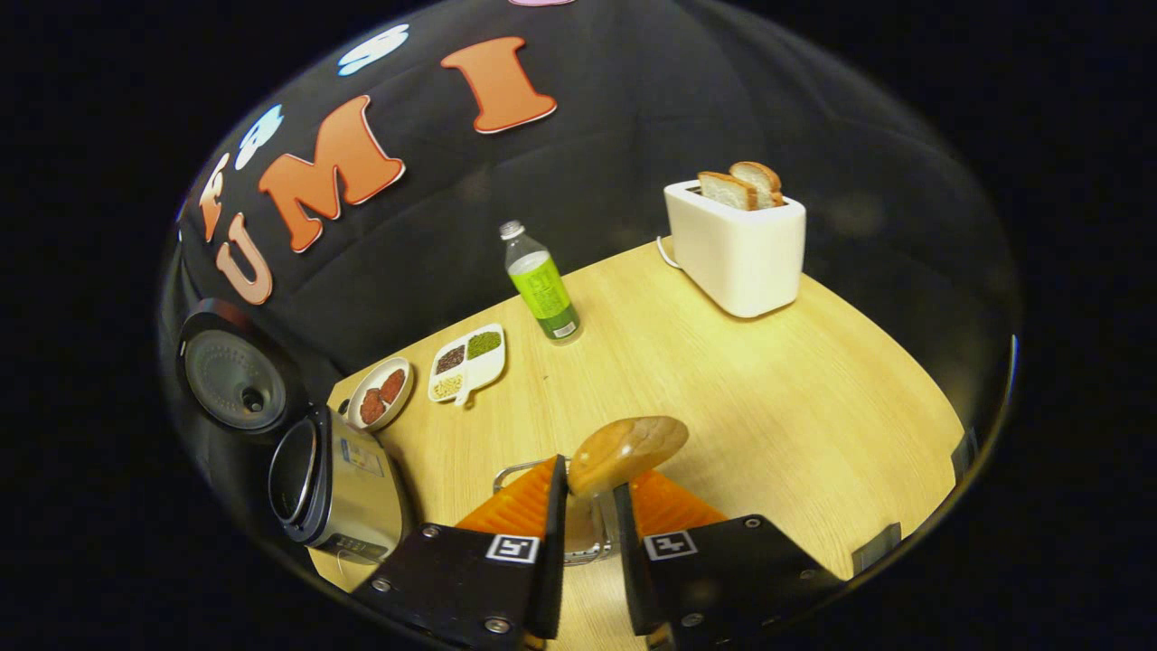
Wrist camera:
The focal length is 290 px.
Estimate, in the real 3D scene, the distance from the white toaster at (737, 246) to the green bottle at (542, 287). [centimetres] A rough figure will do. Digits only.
26
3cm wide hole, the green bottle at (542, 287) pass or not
No.
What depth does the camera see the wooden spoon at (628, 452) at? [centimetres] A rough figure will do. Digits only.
11
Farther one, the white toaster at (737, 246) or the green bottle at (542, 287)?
green bottle
